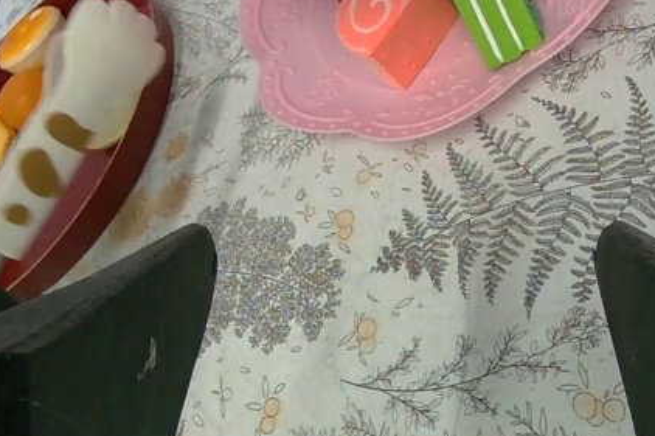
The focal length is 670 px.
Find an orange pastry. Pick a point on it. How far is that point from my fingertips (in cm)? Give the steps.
Where the fingertips would meet: at (404, 239), depth ≈ 14.9 cm
Orange pastry: at (20, 55), depth ≈ 56.3 cm
Ahead = object depth - fingertip depth = 56.3 - 14.9 = 41.4 cm
Right of the fingertips ≈ -32.6 cm
Down from the fingertips ≈ -10.4 cm
Distance = √(ahead² + right² + down²) = √(41.4² + (-32.6)² + (-10.4)²) = 53.7 cm
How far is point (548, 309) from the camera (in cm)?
26.6
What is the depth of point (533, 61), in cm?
30.3
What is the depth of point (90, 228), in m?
0.44
